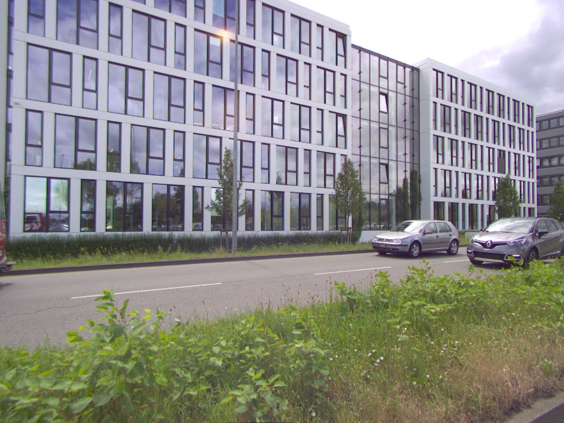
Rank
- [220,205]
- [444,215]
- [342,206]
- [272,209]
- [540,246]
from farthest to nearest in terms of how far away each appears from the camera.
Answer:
[444,215] → [272,209] → [342,206] → [220,205] → [540,246]

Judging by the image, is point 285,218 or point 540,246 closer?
point 540,246

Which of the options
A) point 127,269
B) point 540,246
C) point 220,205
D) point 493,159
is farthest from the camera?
point 493,159

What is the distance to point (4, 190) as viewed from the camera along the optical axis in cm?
654

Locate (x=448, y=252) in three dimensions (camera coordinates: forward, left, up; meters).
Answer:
(14.42, -6.74, -1.61)

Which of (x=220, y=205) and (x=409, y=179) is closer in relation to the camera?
(x=220, y=205)

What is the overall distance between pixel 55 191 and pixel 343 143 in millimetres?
22784

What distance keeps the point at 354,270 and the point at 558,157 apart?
73895 millimetres

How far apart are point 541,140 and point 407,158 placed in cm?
4525

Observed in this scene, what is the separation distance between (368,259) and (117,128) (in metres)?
17.3

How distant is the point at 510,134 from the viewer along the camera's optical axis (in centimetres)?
4896

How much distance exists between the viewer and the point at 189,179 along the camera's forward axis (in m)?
23.4

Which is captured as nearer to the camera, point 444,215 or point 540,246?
point 540,246

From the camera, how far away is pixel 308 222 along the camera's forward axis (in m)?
29.2

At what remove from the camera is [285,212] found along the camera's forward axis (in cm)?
2774

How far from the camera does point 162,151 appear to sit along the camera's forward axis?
22400mm

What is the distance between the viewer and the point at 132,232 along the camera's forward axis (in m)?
20.6

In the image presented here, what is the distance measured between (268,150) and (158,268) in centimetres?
1880

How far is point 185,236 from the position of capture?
2216 centimetres

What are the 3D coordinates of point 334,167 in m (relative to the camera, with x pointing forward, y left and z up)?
(30.76, -4.56, 3.67)

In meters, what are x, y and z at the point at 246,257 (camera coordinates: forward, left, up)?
(11.85, 1.22, -1.53)

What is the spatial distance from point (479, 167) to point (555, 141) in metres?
33.2

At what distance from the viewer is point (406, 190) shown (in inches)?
1491
